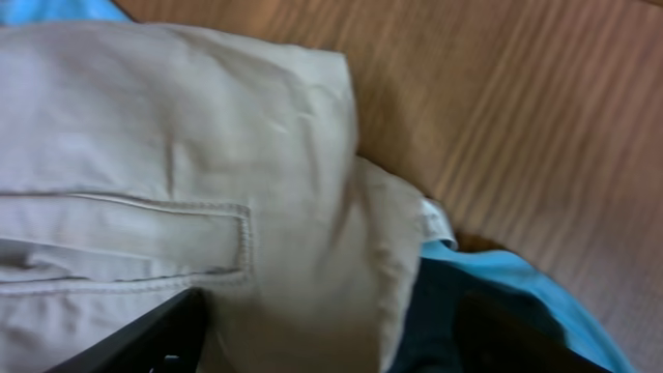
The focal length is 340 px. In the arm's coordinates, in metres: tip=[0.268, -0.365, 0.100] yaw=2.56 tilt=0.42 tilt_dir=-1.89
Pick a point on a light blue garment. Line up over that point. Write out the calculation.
Light blue garment: at (518, 274)
Going straight down, the gripper lands at: (350, 239)
Offset right in the picture ≈ 0.095 m
Offset up in the picture ≈ -0.017 m
Picture right, in the arm's axes = (cos(yaw), sin(yaw)) = (cos(2.56), sin(2.56)) = (-0.836, 0.549)
Picture up, in the arm's axes = (-sin(yaw), cos(yaw)) = (-0.549, -0.836)
Move = offset right · picture right + offset up · picture up = 0.095 · (-0.836, 0.549) + (-0.017) · (-0.549, -0.836) = (-0.070, 0.066) m
Target = tip + move = (0.268, -0.365) + (-0.070, 0.066) = (0.198, -0.299) m
Distance to move = √((-0.070)² + 0.066²) = 0.096 m
Lined up before moving (within 0.02 m)? 0.096 ≥ 0.02, so no
